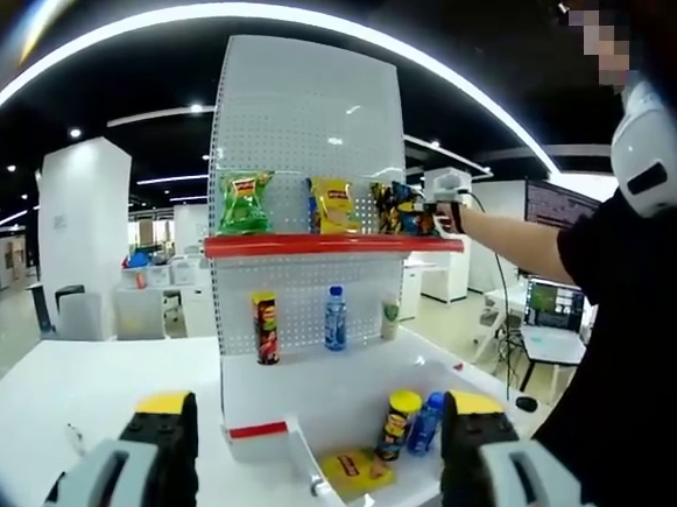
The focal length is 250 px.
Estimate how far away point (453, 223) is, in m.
0.547
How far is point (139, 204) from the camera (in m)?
4.711
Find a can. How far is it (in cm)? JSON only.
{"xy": [403, 400], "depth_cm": 46.0}
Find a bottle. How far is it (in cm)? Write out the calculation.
Pixel: (337, 304)
Edges: (335, 286), (335, 350)
Size in pixels = 350 − 286 = 64 px
True size ≈ 21.1 cm
Depth = focal length × true size ÷ size in pixels = 250 × 21.1 ÷ 64 = 82.4 cm
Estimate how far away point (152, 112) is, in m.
1.776
